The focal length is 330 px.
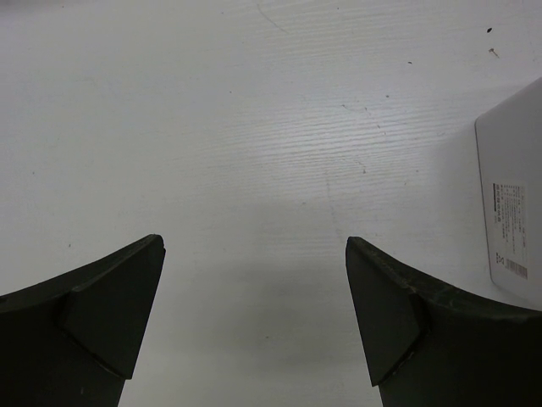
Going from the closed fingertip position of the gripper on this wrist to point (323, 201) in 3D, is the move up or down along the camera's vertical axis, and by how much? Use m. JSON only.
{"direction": "up", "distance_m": 0.021}

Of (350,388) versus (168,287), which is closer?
(350,388)

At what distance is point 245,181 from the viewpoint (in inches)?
11.96

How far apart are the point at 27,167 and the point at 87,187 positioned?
74mm

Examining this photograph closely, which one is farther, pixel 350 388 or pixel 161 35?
pixel 161 35

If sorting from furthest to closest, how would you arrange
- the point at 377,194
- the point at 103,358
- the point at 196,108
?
the point at 196,108, the point at 377,194, the point at 103,358

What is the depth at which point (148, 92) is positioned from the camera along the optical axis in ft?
1.05

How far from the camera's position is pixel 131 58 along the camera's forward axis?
0.32m

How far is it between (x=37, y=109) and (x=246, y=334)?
0.31m

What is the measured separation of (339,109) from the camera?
0.952ft

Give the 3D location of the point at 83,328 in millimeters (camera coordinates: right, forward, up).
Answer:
(-48, 88, -32)

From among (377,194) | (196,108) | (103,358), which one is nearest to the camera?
(103,358)

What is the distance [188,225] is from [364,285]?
0.725 feet

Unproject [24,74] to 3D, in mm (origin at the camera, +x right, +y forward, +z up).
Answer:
(-252, 344, 138)

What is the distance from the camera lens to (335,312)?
290 millimetres

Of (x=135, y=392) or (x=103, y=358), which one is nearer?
(x=103, y=358)

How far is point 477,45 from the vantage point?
0.891 ft

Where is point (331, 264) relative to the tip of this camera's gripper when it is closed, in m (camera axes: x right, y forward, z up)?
(0.064, 0.141, -0.034)

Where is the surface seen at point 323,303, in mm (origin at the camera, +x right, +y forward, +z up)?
(52, 291, -84)

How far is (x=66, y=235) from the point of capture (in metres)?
0.34

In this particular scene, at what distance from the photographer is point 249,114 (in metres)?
0.30

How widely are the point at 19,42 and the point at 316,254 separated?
0.37 metres

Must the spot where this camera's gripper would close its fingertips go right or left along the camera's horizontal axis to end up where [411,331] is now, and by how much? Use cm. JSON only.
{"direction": "right", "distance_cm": 4.2}

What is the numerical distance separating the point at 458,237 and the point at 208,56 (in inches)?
10.74

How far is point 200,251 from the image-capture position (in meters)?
0.31

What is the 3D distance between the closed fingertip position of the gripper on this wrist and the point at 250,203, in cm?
15.5

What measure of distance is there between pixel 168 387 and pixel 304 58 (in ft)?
1.08
